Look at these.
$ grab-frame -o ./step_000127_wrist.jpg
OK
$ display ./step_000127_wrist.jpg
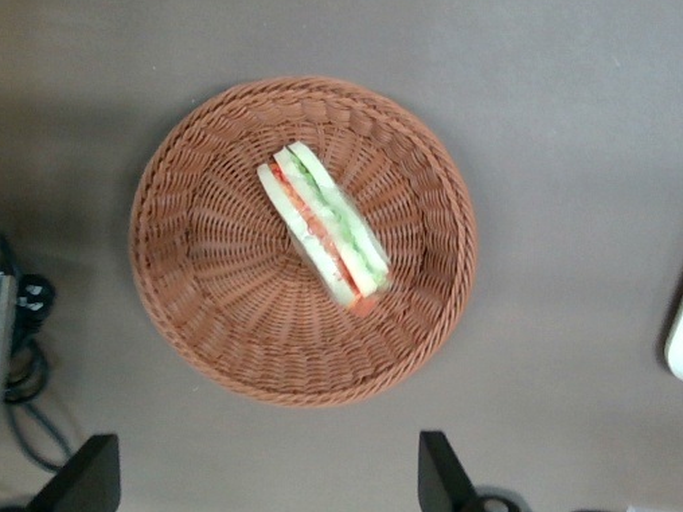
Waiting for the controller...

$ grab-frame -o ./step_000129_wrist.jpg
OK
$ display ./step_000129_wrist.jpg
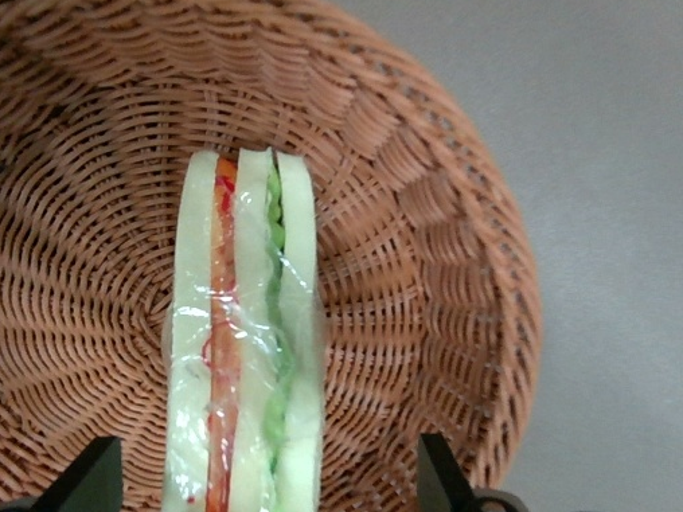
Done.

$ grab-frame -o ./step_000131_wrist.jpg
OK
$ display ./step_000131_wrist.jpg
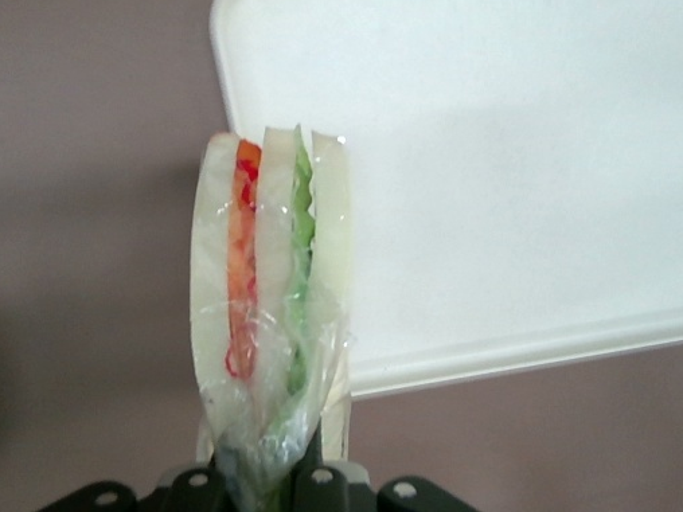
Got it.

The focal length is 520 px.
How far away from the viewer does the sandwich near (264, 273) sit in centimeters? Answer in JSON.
{"value_cm": 16}

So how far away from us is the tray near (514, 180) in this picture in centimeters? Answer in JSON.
{"value_cm": 32}

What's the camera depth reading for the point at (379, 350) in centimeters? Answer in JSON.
{"value_cm": 35}

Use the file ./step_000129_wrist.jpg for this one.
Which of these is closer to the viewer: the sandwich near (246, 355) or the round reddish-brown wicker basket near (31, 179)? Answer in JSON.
{"value": "sandwich"}

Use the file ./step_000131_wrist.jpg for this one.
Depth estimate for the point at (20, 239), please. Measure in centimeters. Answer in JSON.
{"value_cm": 32}

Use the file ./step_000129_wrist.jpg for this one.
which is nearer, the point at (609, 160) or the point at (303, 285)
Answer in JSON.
{"value": "point at (303, 285)"}

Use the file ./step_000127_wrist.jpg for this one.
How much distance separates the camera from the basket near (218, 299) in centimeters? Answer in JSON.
{"value_cm": 50}

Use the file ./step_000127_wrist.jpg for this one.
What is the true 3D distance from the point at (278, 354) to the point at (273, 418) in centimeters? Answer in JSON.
{"value_cm": 9}

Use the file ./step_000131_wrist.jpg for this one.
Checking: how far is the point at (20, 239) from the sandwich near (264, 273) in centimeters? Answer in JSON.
{"value_cm": 24}

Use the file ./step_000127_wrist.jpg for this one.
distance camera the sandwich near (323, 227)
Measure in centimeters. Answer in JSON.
{"value_cm": 39}

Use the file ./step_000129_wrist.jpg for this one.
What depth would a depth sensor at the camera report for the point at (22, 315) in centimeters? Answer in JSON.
{"value_cm": 24}

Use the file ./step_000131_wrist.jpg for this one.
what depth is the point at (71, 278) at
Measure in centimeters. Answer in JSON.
{"value_cm": 33}

